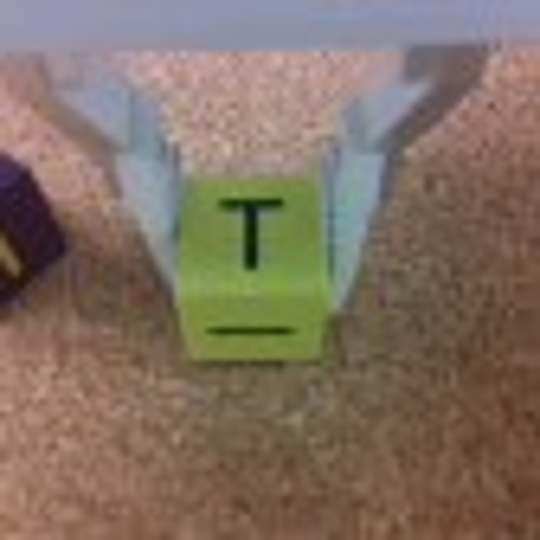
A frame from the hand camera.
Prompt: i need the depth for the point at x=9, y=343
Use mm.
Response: About 181 millimeters from the camera.

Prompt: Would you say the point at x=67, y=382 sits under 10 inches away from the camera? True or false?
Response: true

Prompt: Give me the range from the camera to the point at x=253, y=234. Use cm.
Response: Depth: 16.2 centimeters.

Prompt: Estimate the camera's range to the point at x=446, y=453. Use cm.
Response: Roughly 16.1 centimeters.

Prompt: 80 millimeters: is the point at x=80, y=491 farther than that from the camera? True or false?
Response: true

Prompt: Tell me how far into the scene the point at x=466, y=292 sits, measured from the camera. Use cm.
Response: That's 18.4 centimeters.

